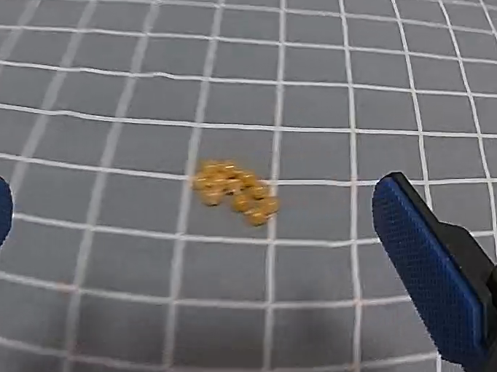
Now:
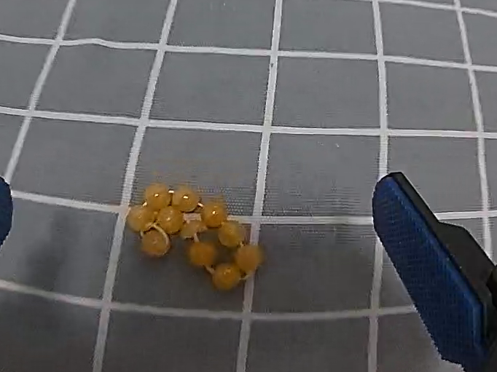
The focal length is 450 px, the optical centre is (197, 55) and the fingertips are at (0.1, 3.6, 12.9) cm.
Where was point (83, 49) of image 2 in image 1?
[151, 80]
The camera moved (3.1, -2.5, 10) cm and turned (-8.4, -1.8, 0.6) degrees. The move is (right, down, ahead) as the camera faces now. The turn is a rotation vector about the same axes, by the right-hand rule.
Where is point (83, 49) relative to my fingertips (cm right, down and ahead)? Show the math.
In image 1: (151, 80)
Lens distortion: small
With the camera's turn undone = (151, 80) rotated by (8.4, 1.8, -0.6) degrees = (165, 14)
Parallax in x = 165 − 83 = 82 px
Pixels from centre = 165 − 197 = -32 px
Depth = (focal length × move right − pixels from centre × move ahead) / parallax = (450 × 3.1 − (-32) × 10) / 82 = (1395 − (-320)) / 82 = 1715 / 82 = 20.9 cm
Right of the camera = (x − centre x) × depth / focal length = (83 − 197) × 20.9 / 450 = -5.3 cm
Down from the camera = (y − centre y) × depth / focal length = (49 − 55) × 20.9 / 450 = -0.3 cm
From the fingertips = (right, down, depth) − fingertips = (-5.3, -0.3, 20.9) − (0.1, 3.6, 12.9) = (-5.4, -3.9, 8.0) cm
Would closing now pinch that exact spot? no
